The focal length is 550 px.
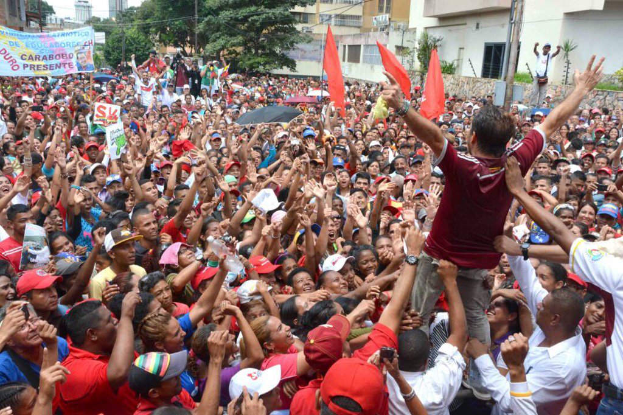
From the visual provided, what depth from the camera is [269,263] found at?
4.86m

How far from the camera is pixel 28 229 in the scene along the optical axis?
4.51 metres

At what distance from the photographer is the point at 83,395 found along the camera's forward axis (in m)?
2.96

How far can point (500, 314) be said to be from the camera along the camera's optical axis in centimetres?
381

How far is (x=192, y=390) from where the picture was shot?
11.7 feet

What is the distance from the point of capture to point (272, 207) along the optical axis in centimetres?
575

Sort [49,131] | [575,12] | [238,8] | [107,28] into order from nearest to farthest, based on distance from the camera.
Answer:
[49,131] → [575,12] → [238,8] → [107,28]

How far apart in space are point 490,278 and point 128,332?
7.96ft

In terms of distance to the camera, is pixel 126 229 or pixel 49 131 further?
pixel 49 131

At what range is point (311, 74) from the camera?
173 feet

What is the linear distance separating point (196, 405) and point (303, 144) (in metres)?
6.55

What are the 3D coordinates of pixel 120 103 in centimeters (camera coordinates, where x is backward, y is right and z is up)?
(-1579, -552, 300)

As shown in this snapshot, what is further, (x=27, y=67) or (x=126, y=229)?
(x=27, y=67)

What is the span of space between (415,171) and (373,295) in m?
4.92

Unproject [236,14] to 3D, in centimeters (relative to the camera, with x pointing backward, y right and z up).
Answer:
(-3850, -530, 1363)

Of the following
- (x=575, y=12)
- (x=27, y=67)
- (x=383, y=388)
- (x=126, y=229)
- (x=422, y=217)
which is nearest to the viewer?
(x=383, y=388)

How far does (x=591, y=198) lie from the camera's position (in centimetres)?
705

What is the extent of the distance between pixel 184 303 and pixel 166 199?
268cm

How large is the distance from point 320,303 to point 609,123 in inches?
477

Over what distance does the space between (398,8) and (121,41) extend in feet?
84.5

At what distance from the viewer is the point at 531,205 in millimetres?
2725

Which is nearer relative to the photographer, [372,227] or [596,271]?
[596,271]

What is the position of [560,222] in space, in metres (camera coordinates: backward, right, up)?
(-2.70, 1.23, -0.07)
